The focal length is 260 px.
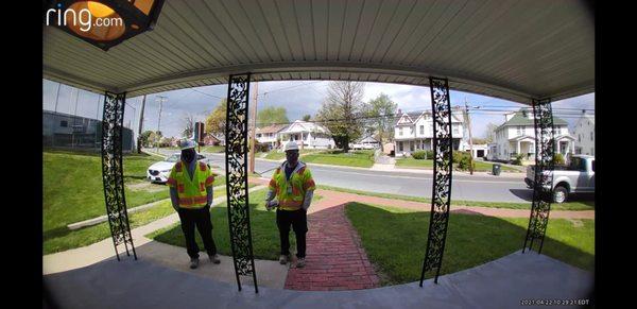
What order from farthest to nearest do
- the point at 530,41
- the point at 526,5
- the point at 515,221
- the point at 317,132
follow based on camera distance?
the point at 317,132 > the point at 515,221 > the point at 530,41 > the point at 526,5

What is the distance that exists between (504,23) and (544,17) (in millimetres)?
258

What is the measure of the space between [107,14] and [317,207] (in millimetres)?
7858

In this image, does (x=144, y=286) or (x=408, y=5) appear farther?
(x=144, y=286)

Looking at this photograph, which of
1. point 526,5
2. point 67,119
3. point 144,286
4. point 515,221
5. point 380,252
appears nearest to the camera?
point 526,5

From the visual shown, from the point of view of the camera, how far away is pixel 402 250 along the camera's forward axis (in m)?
4.90

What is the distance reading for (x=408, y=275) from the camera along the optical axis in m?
3.83

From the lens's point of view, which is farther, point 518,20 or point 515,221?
point 515,221

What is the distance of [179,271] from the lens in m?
3.79

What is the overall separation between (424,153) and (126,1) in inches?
1295

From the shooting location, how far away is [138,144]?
74.5 feet

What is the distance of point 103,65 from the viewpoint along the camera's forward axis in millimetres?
3137

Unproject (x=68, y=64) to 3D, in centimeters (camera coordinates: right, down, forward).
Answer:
(-285, -103, 302)

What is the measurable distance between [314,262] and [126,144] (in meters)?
21.9

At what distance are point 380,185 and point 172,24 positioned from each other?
1406 centimetres

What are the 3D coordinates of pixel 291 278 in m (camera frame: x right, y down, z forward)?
(-0.38, 1.75, 3.73)

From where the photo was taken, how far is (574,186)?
9.92 metres

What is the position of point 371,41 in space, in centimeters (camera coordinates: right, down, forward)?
(50, -107, 252)

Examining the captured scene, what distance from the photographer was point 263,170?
21.3m

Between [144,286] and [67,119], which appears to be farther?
[67,119]

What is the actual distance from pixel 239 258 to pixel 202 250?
1878 mm

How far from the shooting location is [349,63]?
296 centimetres

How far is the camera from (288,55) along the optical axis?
2.84m
